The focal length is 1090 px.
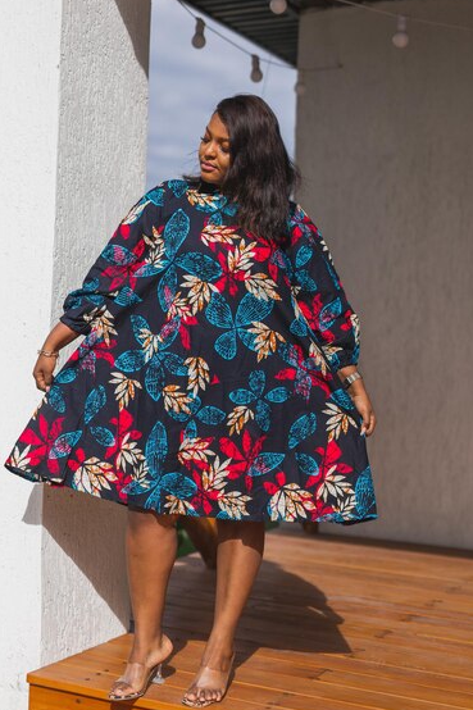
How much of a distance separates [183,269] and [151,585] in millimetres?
757

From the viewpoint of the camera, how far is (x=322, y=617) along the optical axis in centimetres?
351

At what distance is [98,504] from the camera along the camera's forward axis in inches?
121

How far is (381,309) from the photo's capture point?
518 centimetres

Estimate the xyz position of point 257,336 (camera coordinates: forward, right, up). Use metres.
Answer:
(2.57, 0.05, 0.04)

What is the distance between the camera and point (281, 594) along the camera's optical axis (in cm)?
383

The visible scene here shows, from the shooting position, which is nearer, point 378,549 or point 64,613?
point 64,613

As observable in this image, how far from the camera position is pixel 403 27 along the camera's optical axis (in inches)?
178

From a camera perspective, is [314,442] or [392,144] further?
[392,144]

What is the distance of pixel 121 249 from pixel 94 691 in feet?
3.58

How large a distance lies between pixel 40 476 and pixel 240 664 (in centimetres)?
79

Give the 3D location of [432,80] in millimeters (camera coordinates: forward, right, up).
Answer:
(5085, 910, 1275)

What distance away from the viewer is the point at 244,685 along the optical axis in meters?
2.74

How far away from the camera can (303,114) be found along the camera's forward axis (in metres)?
5.38

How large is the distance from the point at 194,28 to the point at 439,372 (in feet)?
6.25

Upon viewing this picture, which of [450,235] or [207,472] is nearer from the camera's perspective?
[207,472]

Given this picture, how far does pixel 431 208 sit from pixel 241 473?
2848 millimetres

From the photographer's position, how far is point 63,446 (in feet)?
8.57

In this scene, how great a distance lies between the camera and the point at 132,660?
2.65 meters

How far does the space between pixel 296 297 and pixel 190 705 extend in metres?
1.02

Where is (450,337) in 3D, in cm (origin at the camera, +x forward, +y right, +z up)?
(505, 99, 8)
